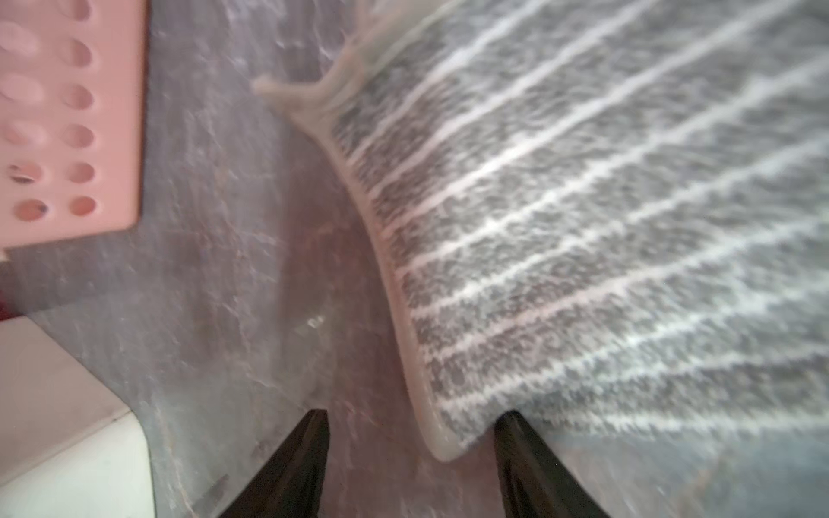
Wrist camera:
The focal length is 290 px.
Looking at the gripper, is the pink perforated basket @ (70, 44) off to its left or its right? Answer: Left
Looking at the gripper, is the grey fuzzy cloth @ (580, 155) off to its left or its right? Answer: Right
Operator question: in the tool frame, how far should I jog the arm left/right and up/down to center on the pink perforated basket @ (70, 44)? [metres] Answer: Left 0.124 metres, then up 0.105 metres
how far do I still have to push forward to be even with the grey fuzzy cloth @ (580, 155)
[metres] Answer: 0.005 metres
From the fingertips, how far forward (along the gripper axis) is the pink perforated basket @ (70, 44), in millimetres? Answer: 64 millimetres
